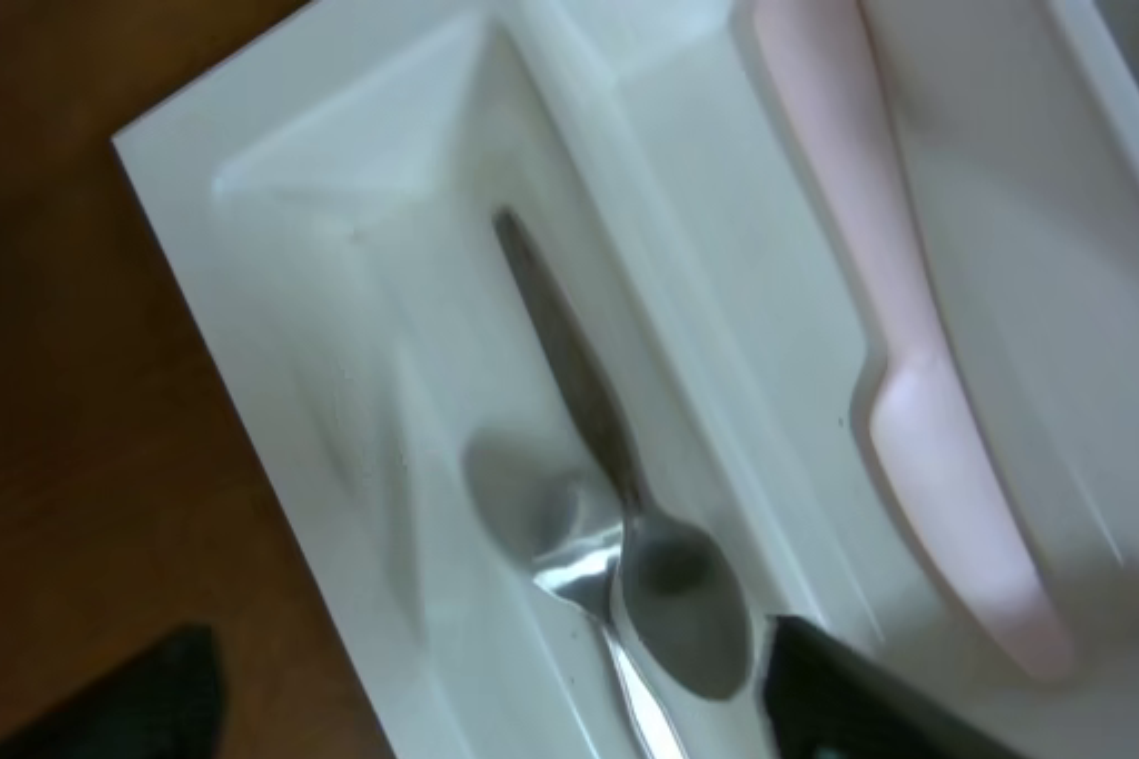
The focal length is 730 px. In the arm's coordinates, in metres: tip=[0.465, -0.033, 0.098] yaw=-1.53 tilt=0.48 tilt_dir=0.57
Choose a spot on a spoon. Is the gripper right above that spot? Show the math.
Spoon: at (681, 597)
Spot straight below the gripper: (591, 513)
Error right in the picture ≈ 0.023 m
Error up in the picture ≈ -0.018 m
Picture right, in the arm's axes = (cos(yaw), sin(yaw)) = (cos(-1.53), sin(-1.53)) = (0.041, -0.999)
Picture up, in the arm's axes = (-sin(yaw), cos(yaw)) = (0.999, 0.041)
Move = error right × picture right + error up × picture up = 0.023 × (0.041, -0.999) + (-0.018) × (0.999, 0.041) = (-0.017, -0.024) m
Goal = tip + move = (0.465, -0.033) + (-0.017, -0.024) = (0.448, -0.057) m
Length of the move = √((-0.017)² + (-0.024)²) = 0.029 m
Lined up (within 0.02 m)? 0.029 ≥ 0.02, so no
